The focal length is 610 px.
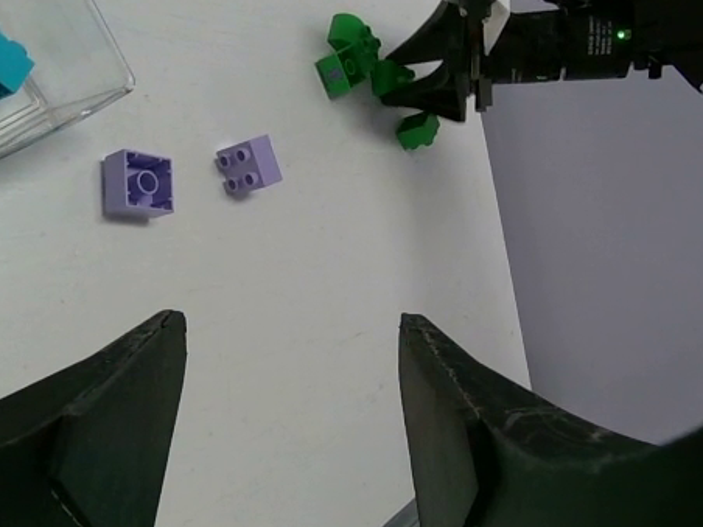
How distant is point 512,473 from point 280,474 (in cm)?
37.5

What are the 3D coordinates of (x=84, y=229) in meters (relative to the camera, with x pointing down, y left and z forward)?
(-0.018, 0.142, 0.316)

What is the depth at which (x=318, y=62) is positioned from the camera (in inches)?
19.78

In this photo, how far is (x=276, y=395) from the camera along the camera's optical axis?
1.371ft

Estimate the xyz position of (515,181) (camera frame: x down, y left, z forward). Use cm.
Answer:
(-11.0, -21.8, 82.8)

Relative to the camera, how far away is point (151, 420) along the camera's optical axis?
0.117m

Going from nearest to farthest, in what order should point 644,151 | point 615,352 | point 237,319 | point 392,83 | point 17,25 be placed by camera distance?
point 17,25, point 237,319, point 392,83, point 644,151, point 615,352

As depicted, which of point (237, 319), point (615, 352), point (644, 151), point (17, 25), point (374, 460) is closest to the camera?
point (17, 25)

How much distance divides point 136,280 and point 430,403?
268mm

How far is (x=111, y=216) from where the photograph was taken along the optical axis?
0.330 meters

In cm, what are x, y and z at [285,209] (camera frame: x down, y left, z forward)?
(-4.0, 4.9, 45.0)

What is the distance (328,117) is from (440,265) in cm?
21.0

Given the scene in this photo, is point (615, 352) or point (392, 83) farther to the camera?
point (615, 352)

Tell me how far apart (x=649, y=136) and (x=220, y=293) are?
22.96 inches

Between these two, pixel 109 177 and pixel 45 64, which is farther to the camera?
pixel 109 177

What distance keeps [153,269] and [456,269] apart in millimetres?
391

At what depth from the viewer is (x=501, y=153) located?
83.3 cm

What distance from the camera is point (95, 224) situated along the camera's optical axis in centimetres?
32.2

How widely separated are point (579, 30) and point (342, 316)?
0.952 ft

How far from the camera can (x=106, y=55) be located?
271mm

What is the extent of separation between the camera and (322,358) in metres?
0.463

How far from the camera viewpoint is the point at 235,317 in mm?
396

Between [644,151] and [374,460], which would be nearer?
[374,460]
